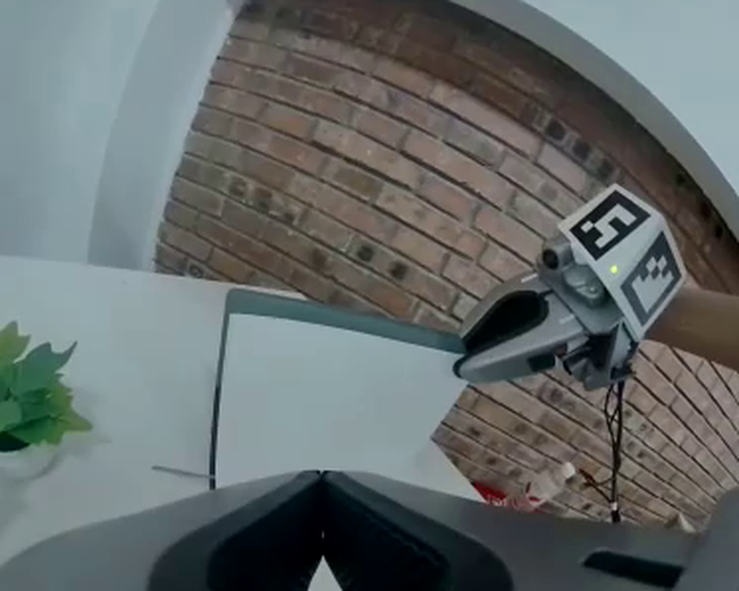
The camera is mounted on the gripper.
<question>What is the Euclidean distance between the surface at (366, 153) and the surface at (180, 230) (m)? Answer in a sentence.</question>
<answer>As the crow flies, the surface at (366, 153) to the surface at (180, 230) is 0.490 m.</answer>
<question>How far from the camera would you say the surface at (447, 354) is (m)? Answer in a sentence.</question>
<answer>The surface at (447, 354) lies at roughly 0.239 m from the camera.</answer>
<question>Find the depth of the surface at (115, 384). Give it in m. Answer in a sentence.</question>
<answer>The distance from the camera to the surface at (115, 384) is 0.223 m.</answer>
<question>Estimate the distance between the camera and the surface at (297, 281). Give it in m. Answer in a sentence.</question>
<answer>The surface at (297, 281) sits 0.662 m from the camera.</answer>
